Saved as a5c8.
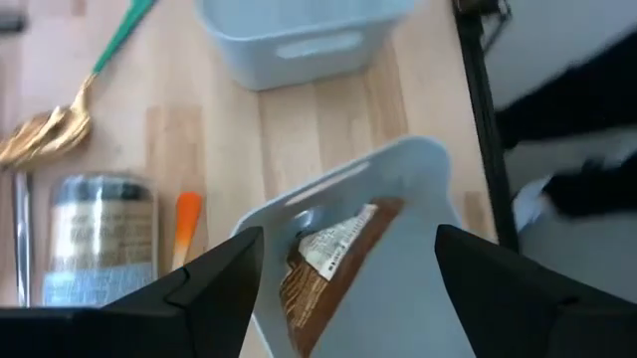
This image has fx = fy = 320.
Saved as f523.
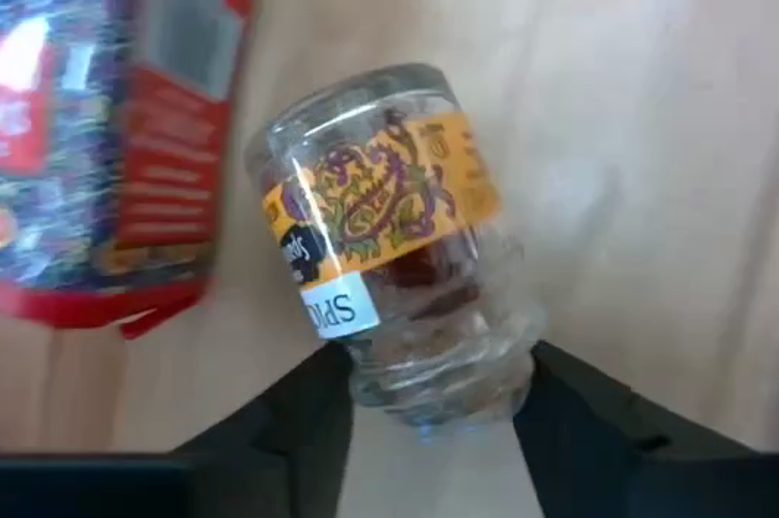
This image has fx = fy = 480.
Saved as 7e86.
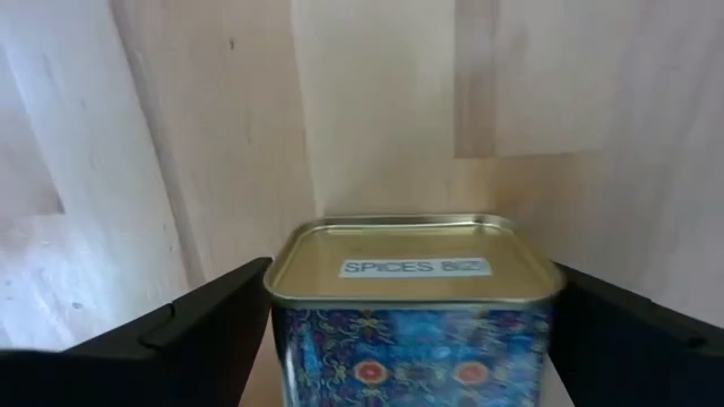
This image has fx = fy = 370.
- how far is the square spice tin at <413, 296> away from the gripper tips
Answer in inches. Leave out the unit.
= 1
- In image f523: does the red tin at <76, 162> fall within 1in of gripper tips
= nope
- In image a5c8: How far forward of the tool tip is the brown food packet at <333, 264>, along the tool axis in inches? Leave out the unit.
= 1
